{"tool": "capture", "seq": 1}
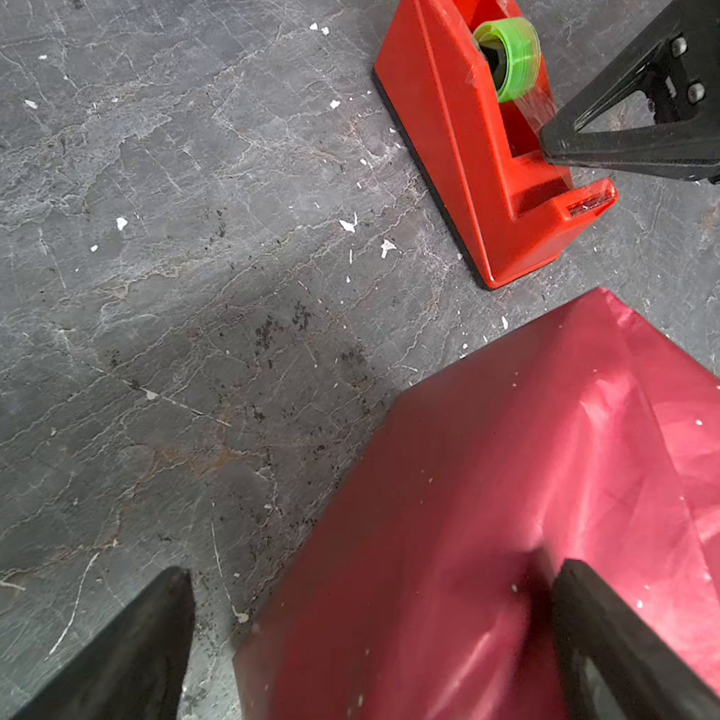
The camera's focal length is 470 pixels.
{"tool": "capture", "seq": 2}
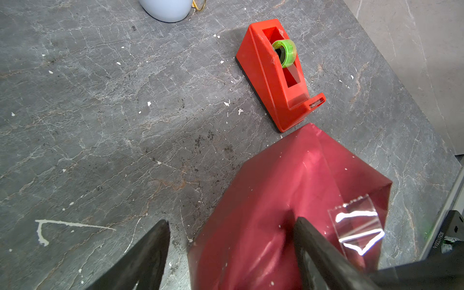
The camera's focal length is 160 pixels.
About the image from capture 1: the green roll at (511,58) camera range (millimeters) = 230
